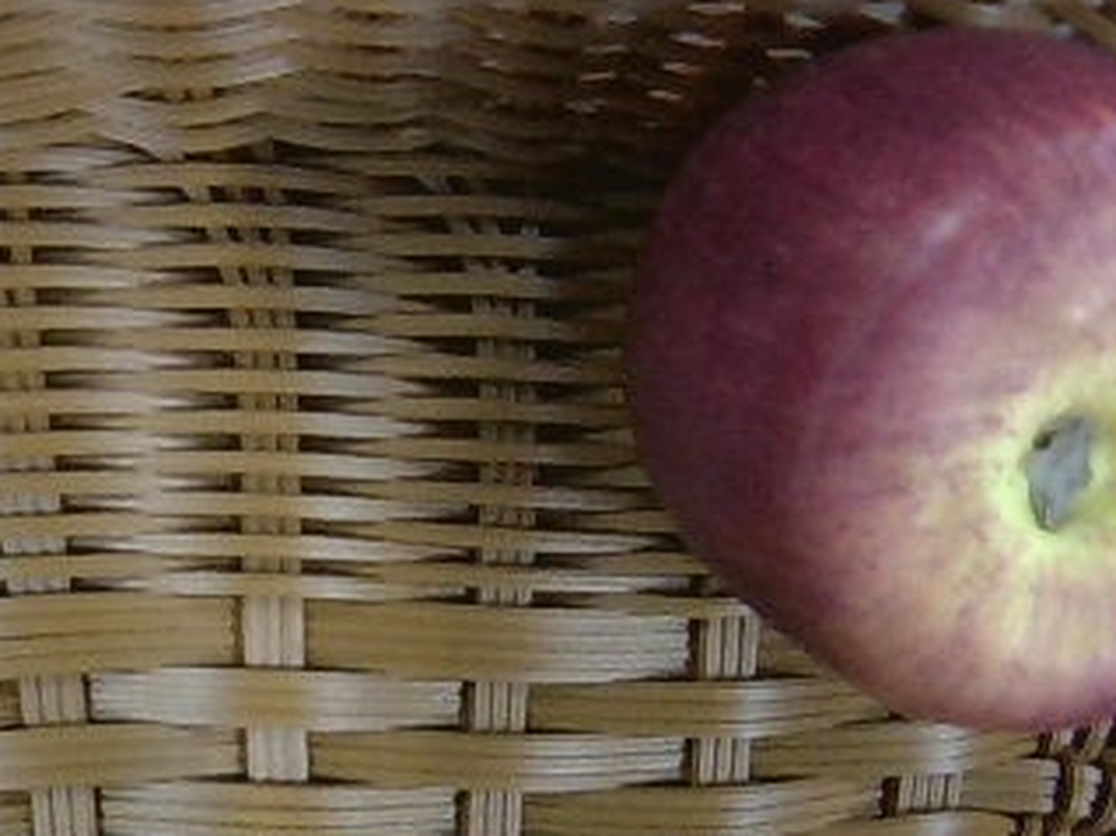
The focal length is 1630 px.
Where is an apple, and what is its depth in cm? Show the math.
Location: (1009, 383)
Opposite edges: (886, 701), (1102, 54)
Size in the image = √((1102 - 886)² + (701 - 54)²) = 682 px
Actual size ≈ 7.1 cm
Depth = focal length × actual size / size in the image = 1630 × 7.1 / 682 = 17.0 cm
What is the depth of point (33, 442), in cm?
22.1
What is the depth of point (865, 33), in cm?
20.8
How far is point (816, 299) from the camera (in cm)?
16.8
